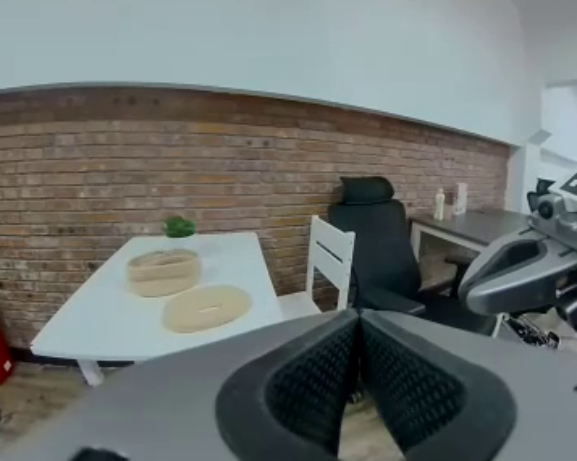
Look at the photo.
[request] With the point at (442, 39) as zero, what's the depth of the point at (522, 38)?
(a) 0.11 meters (b) 0.03 meters (c) 0.06 meters (d) 0.20 meters
[reply] (d) 0.20 meters
[request] With the point at (357, 12) as zero, what's the depth of the point at (506, 63)?
(a) 0.17 meters (b) 0.36 meters
[reply] (b) 0.36 meters
[request] With the point at (151, 350) as zero, what's the depth of the point at (162, 232)?
(a) 1.24 meters (b) 0.71 meters
[reply] (b) 0.71 meters
[request] Compute the depth of the point at (291, 188) in camera coordinates.
(a) 0.43 meters (b) 0.75 meters (c) 0.24 meters (d) 1.32 meters
[reply] (d) 1.32 meters
[request] What's the straight distance from the point at (442, 39) over to the point at (291, 188)?
(a) 2.99 meters (b) 1.51 meters
[reply] (b) 1.51 meters
[request] So how far is the point at (506, 63) from the point at (151, 350)?
(a) 3.05 meters (b) 1.47 meters
[reply] (a) 3.05 meters
[request] Calculate the distance from the point at (162, 232) to the point at (357, 12).
(a) 1.57 meters (b) 0.52 meters (c) 0.90 meters
[reply] (a) 1.57 meters
